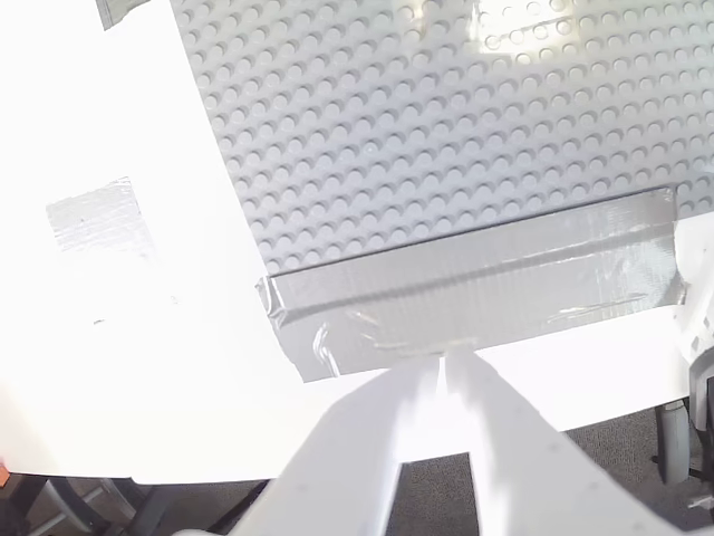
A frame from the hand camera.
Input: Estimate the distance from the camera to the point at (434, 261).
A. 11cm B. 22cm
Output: B. 22cm
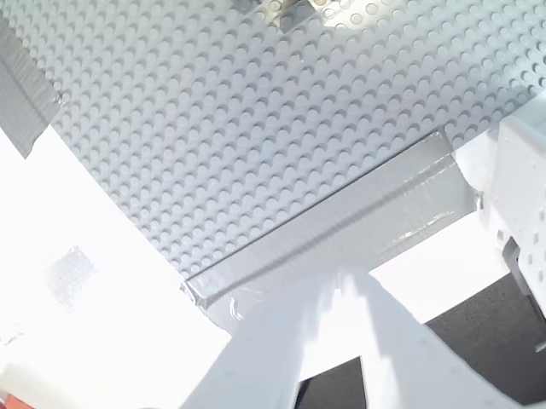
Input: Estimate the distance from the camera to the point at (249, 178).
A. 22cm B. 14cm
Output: A. 22cm
